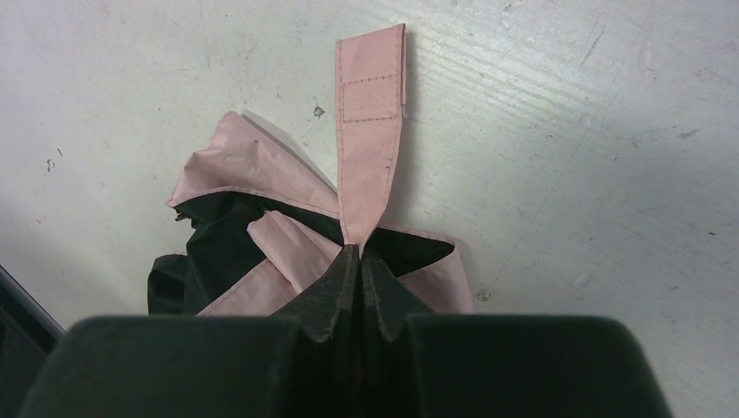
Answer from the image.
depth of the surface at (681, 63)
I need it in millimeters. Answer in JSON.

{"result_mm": 103}

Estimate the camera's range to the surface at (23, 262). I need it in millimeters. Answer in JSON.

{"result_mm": 269}

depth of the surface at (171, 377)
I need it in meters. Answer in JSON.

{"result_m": 0.030}

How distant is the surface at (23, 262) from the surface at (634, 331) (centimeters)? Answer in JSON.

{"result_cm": 36.4}

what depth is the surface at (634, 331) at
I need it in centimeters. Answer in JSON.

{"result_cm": 11.7}

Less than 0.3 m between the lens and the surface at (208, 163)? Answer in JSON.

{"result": true}

